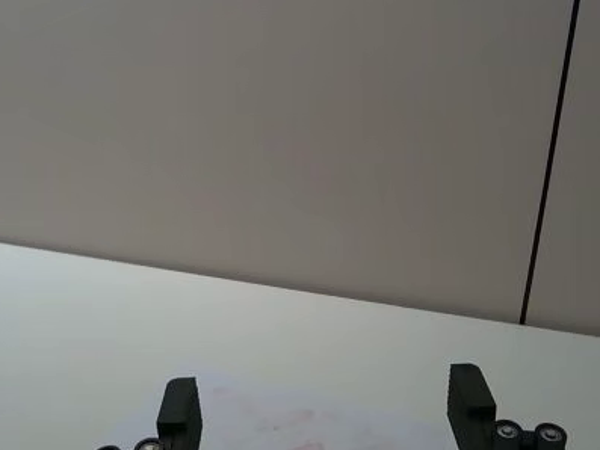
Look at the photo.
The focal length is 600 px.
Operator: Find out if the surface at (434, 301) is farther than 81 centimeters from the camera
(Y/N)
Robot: N.
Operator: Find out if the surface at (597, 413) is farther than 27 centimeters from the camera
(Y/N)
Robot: Y.
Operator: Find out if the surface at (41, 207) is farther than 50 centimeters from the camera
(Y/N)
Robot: Y.
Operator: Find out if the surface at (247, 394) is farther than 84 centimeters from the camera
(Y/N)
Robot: N.
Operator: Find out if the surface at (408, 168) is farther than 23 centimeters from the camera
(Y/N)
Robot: Y.
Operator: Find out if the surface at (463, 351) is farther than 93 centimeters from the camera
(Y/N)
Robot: N.
